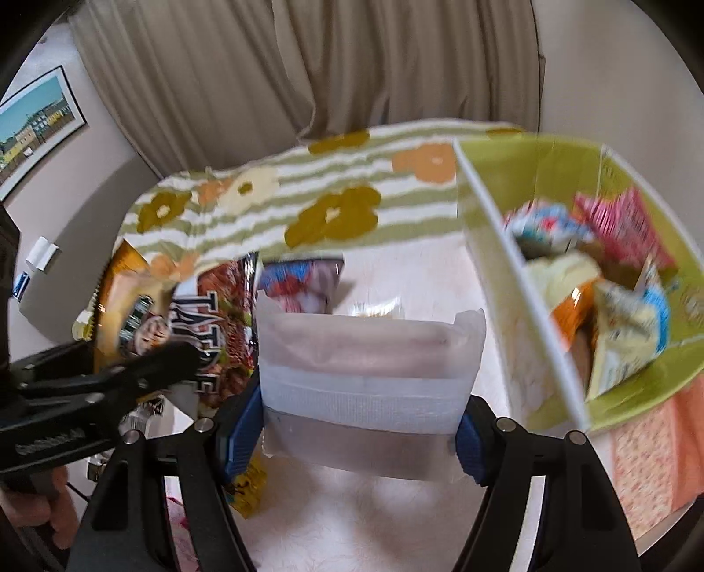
Point to the frosted white snack pouch.
(365,356)

